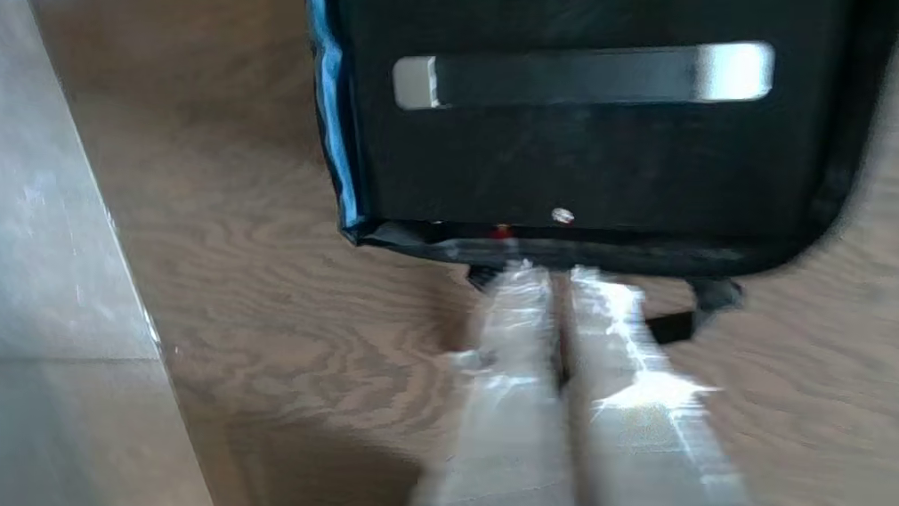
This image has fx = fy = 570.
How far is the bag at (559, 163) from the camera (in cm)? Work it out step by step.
True span ≈ 28.9 cm
Endpoints: (327, 163), (862, 163)
Span in the image = 862 − 327 = 535 px
Distance from the camera = focal length × true span ÷ span in the image = 570 × 28.9 ÷ 535 = 30.8 cm
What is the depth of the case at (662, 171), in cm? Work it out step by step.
True span ≈ 28.8 cm
Endpoints: (329, 171), (861, 171)
Span in the image = 861 − 329 = 532 px
Distance from the camera = focal length × true span ÷ span in the image = 570 × 28.8 ÷ 532 = 30.9 cm
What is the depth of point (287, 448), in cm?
69.2
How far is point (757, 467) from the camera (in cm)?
51.4
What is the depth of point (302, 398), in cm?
65.4
